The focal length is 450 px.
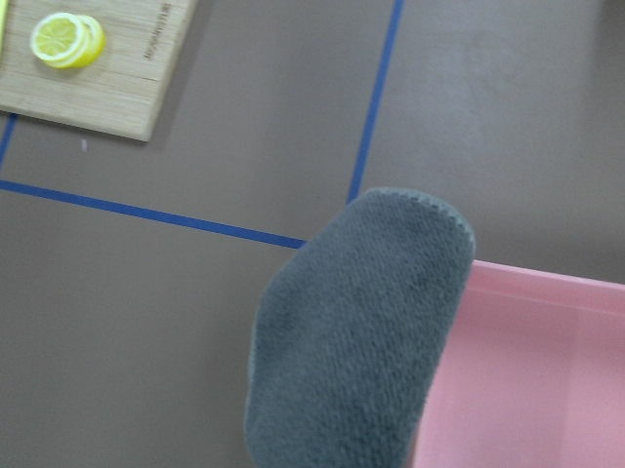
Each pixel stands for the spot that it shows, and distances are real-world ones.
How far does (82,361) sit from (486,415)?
1.277ft

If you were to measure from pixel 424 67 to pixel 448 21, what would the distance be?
0.195 feet

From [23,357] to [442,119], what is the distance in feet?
1.604

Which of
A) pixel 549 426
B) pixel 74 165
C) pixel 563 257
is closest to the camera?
pixel 549 426

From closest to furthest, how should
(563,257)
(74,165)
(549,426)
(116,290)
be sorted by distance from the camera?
(549,426), (563,257), (116,290), (74,165)

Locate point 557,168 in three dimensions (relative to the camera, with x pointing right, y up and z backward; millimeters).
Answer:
(238, 63, -442)

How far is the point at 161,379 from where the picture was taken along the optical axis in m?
0.439

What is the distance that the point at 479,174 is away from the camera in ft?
1.468

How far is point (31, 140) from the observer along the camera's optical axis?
49.9 cm

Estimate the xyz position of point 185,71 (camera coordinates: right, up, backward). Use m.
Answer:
(-0.141, 0.177, -0.497)

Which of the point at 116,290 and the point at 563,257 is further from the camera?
the point at 116,290

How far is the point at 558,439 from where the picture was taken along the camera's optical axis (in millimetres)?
395

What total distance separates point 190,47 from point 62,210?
22.5 cm

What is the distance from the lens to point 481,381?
409 millimetres

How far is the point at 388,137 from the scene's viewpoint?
0.463m

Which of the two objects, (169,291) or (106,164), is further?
(106,164)

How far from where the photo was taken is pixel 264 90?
0.485 metres

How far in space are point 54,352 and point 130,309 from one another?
88 millimetres

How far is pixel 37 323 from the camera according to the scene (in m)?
0.460

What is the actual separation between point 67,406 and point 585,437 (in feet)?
1.580

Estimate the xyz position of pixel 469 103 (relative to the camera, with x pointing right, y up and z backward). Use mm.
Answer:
(159, 132, -462)

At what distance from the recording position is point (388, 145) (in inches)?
18.15

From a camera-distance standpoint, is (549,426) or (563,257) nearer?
(549,426)
